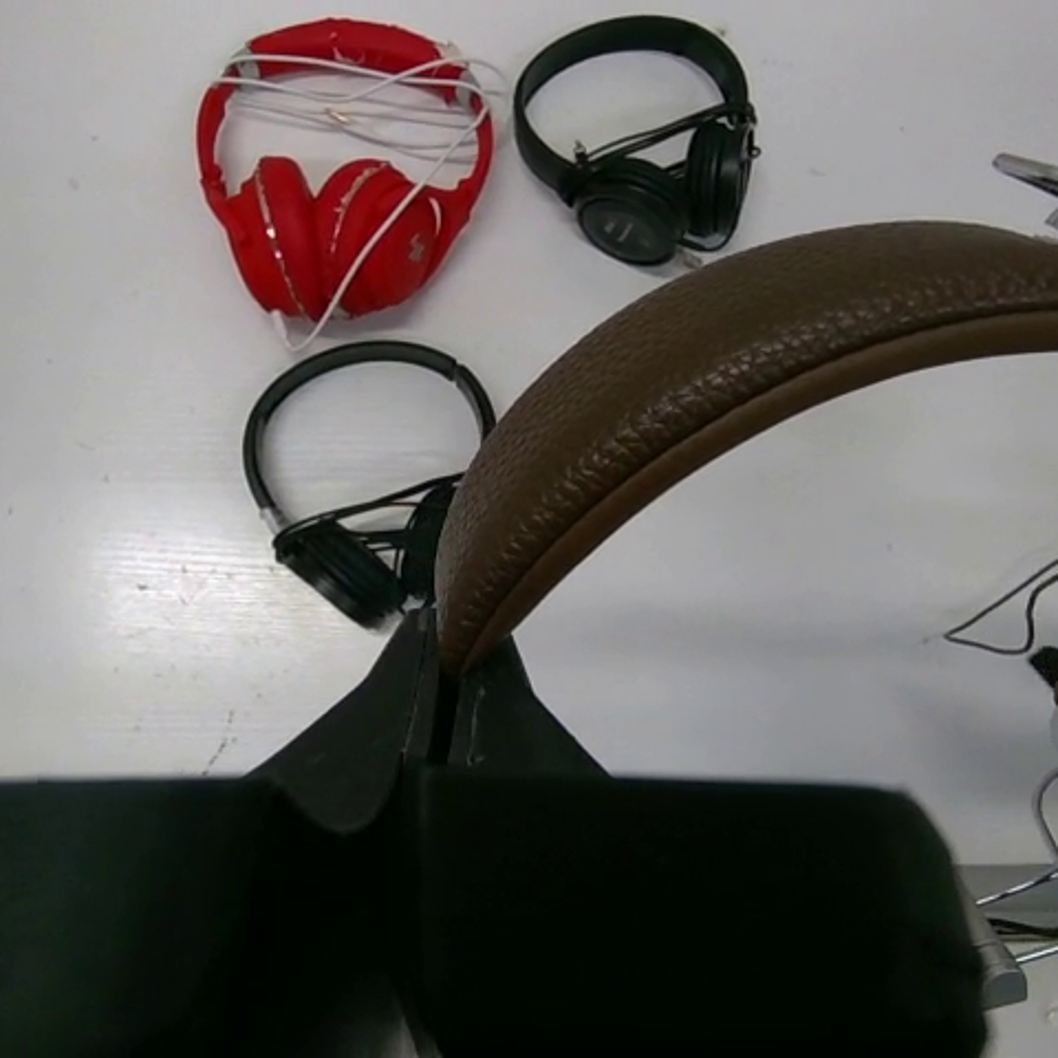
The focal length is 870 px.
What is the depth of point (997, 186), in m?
0.591
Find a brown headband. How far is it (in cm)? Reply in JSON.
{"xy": [792, 325], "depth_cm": 9.8}
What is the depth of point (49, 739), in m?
0.491
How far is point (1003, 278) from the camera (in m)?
0.094
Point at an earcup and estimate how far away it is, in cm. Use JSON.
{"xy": [631, 203], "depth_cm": 50.4}
